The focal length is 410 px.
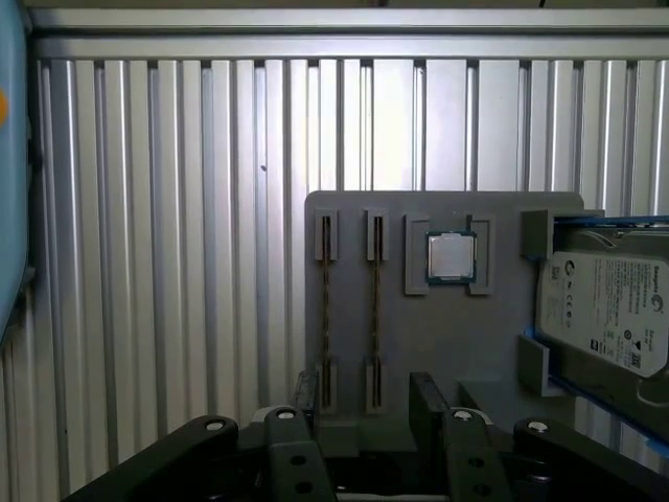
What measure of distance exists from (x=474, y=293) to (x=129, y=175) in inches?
10.63

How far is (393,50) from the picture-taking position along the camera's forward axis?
0.304m

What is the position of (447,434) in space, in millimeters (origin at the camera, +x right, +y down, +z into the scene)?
(27, 42, 98)

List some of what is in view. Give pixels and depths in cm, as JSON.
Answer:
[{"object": "square silver processor", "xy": [451, 258], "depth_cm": 29.4}, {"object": "ram", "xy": [374, 315], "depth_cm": 30.6}, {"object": "grey holder", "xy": [451, 346], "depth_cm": 31.0}, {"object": "desk", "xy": [157, 260], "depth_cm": 31.2}, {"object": "hard drive", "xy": [607, 315], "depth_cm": 22.8}]

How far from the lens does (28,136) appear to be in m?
0.287

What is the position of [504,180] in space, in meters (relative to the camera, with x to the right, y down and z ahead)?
(0.127, -0.056, 0.308)

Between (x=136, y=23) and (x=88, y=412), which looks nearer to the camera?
(x=136, y=23)

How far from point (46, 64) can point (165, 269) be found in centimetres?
17.5

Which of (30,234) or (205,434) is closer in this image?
(205,434)

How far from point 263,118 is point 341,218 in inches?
3.70

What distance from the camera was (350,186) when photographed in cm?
30.9

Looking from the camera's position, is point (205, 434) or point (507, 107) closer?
point (205, 434)

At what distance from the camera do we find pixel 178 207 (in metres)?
0.310

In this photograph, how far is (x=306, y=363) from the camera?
311 mm

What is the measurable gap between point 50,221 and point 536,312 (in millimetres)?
370

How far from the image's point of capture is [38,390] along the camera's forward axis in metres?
0.319

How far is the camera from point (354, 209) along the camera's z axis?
0.302 metres

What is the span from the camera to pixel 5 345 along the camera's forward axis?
0.315 metres
